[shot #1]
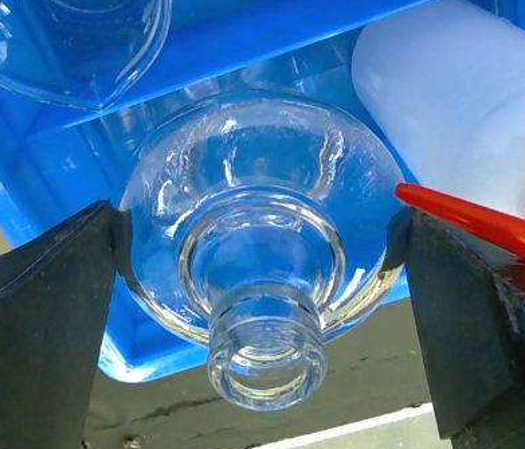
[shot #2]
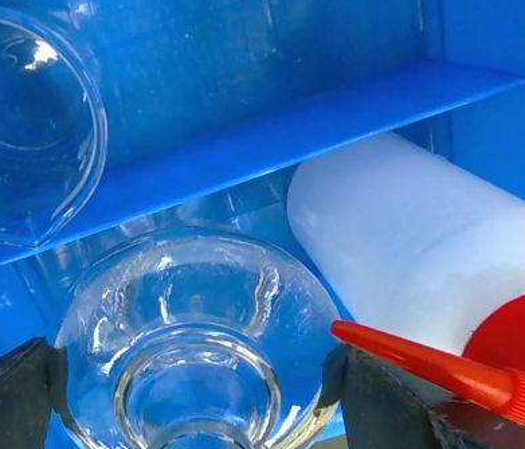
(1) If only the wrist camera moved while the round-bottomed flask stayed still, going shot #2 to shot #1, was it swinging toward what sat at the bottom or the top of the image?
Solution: The bottom
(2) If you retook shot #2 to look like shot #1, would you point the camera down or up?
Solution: Down
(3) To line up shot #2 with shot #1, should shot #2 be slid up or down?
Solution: Up
